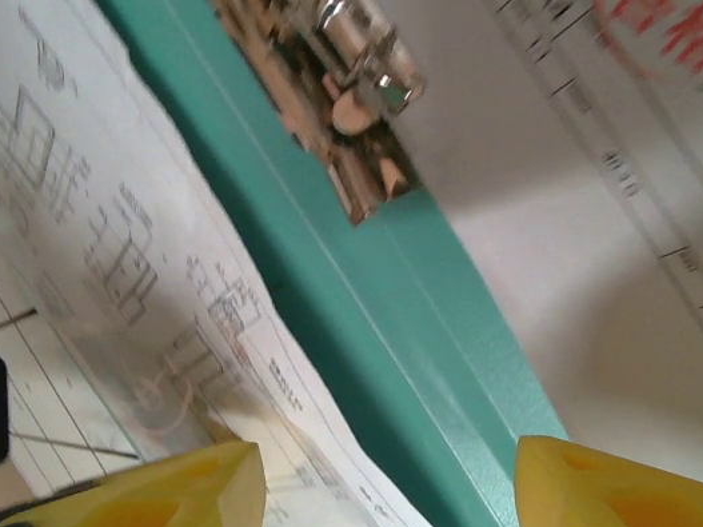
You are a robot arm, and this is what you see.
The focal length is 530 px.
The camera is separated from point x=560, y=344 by 0.104 meters.
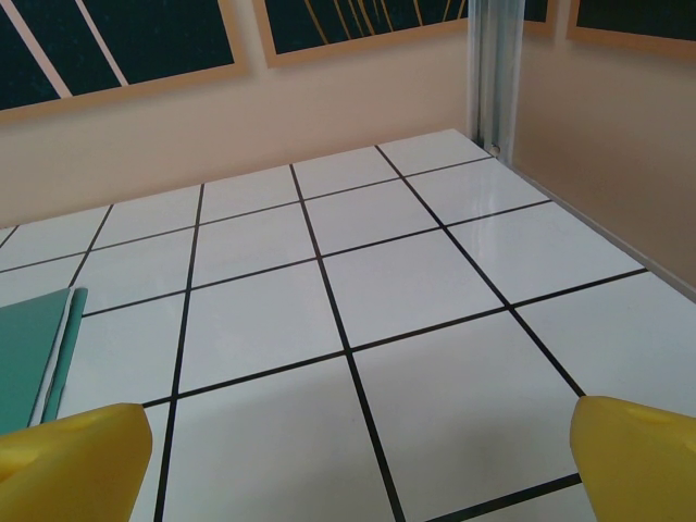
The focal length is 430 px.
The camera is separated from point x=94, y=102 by 0.417 meters.
